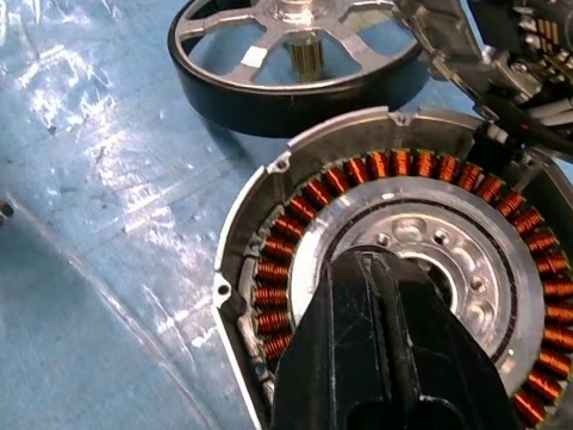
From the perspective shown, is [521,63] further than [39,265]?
No

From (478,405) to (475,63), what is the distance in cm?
7.4

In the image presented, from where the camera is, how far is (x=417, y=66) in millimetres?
127

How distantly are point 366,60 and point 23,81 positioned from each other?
0.408ft

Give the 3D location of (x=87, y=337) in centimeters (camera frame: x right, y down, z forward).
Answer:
(-5.7, 3.5, 13.8)

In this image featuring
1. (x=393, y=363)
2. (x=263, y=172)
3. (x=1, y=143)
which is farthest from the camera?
(x=1, y=143)

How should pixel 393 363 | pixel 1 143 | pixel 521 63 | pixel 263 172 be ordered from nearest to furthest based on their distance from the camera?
1. pixel 393 363
2. pixel 521 63
3. pixel 263 172
4. pixel 1 143

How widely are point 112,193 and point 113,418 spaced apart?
68 mm

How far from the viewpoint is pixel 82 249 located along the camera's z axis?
0.15 metres

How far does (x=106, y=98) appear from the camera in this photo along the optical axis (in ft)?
0.56

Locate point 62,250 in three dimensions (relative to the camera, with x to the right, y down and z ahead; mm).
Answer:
(-68, 11, 148)

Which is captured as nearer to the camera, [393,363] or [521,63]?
[393,363]

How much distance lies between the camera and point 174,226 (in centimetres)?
15.0

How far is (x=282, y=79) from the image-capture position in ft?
0.55

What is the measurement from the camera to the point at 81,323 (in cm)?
13.9

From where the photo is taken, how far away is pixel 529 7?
3.17 inches

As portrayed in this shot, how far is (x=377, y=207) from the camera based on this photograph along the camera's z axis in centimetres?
11.8

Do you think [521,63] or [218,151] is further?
[218,151]

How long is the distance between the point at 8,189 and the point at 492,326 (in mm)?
150

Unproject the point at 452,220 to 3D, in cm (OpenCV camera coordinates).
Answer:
(4.1, 0.2, 11.6)

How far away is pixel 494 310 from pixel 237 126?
82 millimetres

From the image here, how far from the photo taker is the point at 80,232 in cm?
15.0

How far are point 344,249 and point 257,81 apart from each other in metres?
0.08
